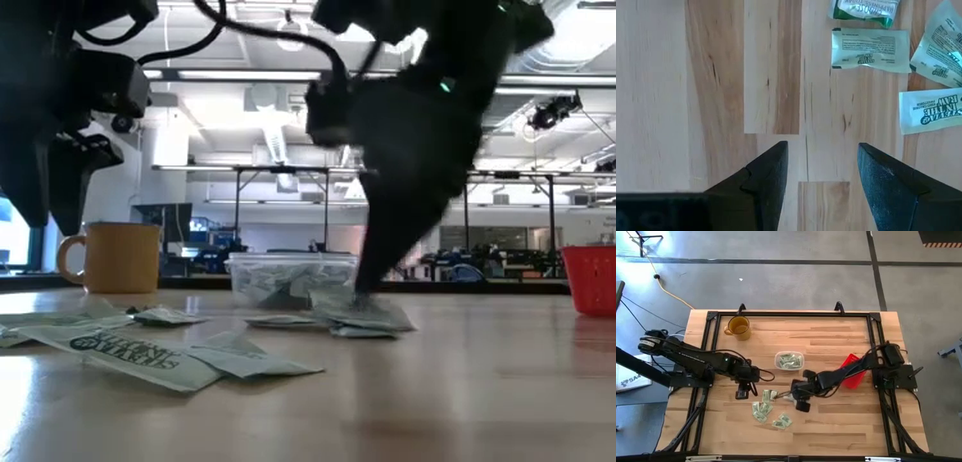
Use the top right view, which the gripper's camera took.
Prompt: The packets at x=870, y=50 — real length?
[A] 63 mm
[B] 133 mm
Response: A

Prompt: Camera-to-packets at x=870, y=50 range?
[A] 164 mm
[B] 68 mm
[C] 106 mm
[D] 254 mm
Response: A

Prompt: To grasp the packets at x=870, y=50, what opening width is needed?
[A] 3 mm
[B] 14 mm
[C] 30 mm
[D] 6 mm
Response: C

